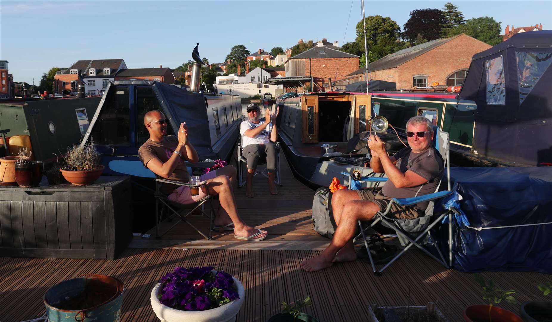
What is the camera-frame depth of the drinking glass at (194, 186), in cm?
410.5
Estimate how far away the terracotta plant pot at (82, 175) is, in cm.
360.5
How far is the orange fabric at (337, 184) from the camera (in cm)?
409.8
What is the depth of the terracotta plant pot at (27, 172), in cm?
356.2
